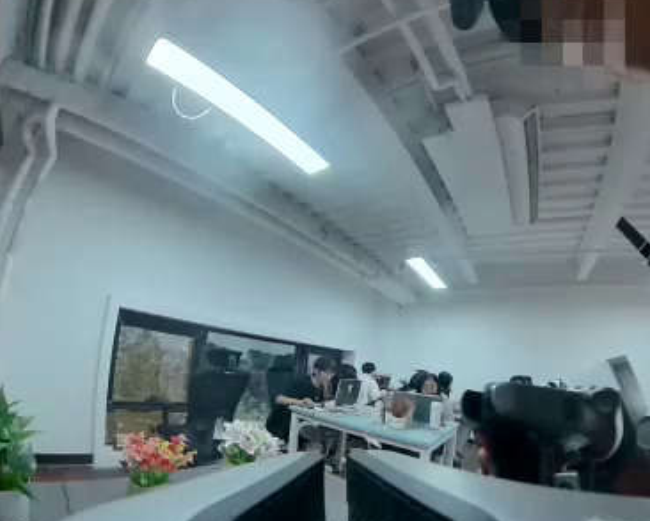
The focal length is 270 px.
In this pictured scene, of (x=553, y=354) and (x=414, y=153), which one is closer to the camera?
(x=414, y=153)

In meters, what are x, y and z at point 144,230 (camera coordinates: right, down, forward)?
(-1.633, -0.336, 2.275)

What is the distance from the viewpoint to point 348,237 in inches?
144.46

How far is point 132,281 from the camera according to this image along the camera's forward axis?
2108 mm

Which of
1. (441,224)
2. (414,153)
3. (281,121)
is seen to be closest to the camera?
(281,121)

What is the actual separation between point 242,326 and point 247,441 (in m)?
2.367

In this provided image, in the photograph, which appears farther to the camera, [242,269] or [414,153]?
[242,269]

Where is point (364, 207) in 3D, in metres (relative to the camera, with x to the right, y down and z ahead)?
(0.435, -0.598, 3.016)

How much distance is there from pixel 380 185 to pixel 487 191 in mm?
981

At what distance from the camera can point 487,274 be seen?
392.9 cm

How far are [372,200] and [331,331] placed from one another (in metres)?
2.143

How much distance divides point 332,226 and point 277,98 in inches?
70.85

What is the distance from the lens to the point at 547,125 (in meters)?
1.658

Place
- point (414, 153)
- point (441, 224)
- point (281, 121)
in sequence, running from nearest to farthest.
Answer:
1. point (281, 121)
2. point (414, 153)
3. point (441, 224)

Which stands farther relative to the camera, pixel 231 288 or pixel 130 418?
pixel 231 288

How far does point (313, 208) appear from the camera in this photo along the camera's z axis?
3174 millimetres

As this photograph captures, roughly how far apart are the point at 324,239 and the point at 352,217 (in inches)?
16.51

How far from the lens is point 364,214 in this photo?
10.298 ft

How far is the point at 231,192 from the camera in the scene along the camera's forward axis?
2435 millimetres

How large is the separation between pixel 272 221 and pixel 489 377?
3.909m

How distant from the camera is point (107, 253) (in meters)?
1.979

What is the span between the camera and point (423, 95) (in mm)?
1770

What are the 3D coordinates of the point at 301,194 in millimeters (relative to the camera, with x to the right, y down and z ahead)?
(-258, -712, 2959)
